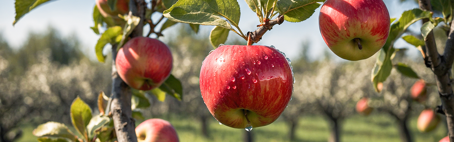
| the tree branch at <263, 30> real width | 6 millimeters |
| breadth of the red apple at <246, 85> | 70 millimeters |
